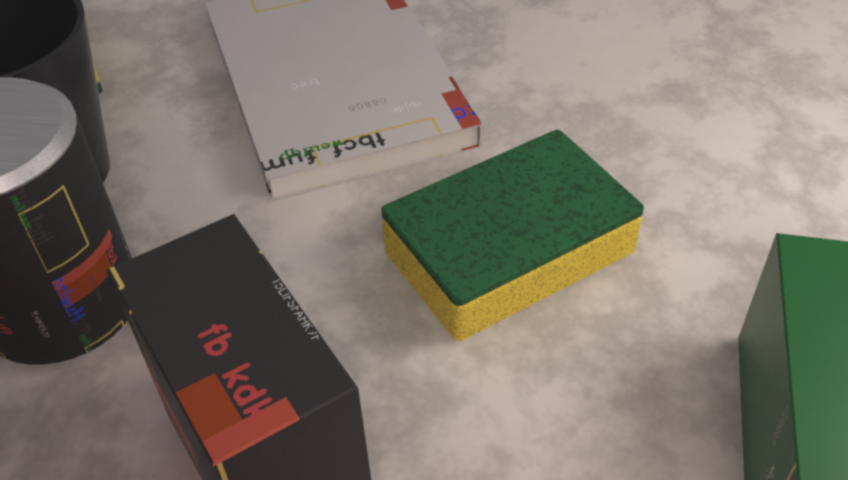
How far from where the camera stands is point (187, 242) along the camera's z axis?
333 mm

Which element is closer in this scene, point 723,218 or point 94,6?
point 723,218

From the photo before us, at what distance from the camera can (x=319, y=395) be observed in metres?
0.287

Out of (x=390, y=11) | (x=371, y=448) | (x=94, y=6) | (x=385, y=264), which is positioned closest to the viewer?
(x=371, y=448)

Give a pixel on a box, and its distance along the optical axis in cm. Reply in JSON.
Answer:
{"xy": [240, 362], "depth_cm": 29.7}

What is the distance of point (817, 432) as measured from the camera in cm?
30.4

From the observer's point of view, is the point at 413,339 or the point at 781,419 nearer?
the point at 781,419

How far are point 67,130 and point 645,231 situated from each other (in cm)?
27.3

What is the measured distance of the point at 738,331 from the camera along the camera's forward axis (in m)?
0.419

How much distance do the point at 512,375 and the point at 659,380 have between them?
0.209ft

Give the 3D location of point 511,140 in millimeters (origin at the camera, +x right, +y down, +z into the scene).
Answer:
(48, -55, 513)

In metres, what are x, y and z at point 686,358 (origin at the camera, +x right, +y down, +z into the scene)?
(0.116, 0.052, 0.410)

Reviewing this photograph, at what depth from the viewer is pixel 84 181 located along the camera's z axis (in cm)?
37.3

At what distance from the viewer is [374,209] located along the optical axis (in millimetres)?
479

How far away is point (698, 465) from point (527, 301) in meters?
0.103

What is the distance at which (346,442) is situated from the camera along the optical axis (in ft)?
1.005

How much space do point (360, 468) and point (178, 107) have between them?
295mm

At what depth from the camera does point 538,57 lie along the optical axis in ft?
1.851
